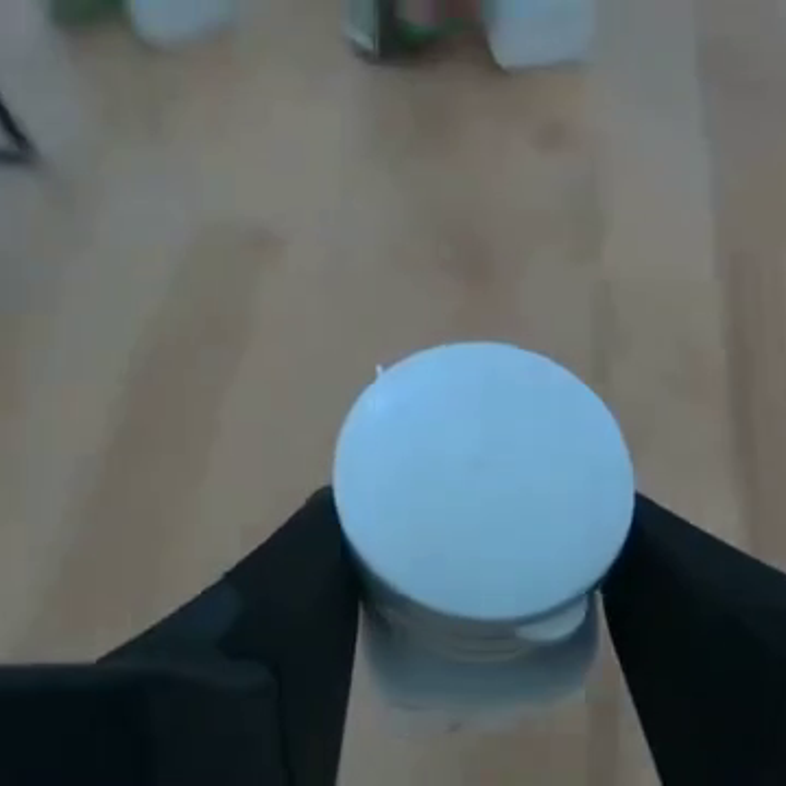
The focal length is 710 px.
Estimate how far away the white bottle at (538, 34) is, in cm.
35.8
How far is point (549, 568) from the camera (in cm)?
8.4
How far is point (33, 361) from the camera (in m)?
0.287
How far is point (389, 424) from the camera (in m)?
0.093
